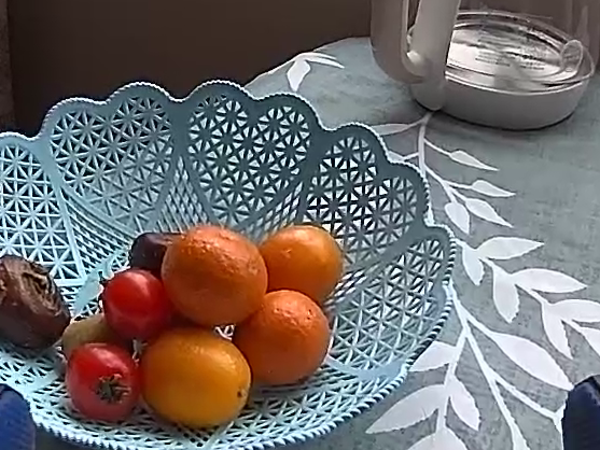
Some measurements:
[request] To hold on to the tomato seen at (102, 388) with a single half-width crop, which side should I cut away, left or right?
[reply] right
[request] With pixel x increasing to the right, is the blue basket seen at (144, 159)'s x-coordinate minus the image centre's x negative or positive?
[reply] negative
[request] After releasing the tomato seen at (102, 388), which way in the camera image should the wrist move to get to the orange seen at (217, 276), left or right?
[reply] right
